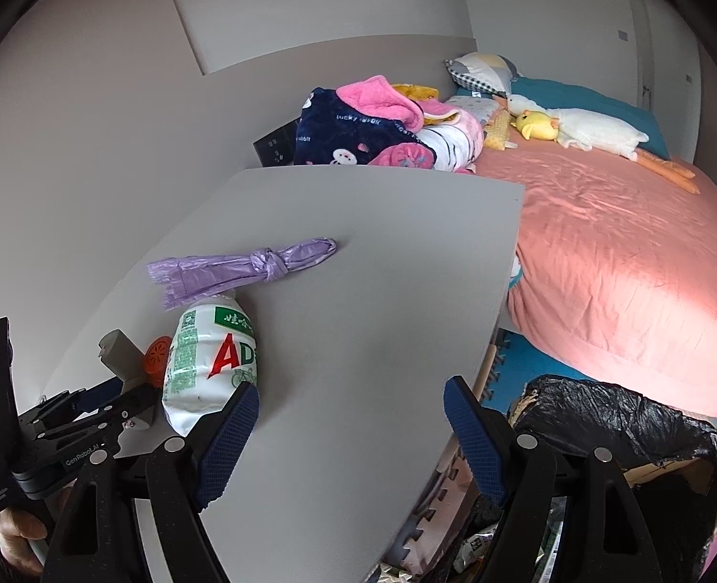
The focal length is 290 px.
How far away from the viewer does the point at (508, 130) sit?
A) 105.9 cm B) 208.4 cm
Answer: A)
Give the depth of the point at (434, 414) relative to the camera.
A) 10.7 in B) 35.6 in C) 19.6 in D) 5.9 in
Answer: D)
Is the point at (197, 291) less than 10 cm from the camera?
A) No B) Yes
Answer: A)
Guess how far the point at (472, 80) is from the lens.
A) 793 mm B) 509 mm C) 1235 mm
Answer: C)
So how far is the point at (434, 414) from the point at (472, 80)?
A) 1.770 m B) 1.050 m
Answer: A)
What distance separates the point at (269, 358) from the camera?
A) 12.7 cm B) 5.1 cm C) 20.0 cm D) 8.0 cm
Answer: C)
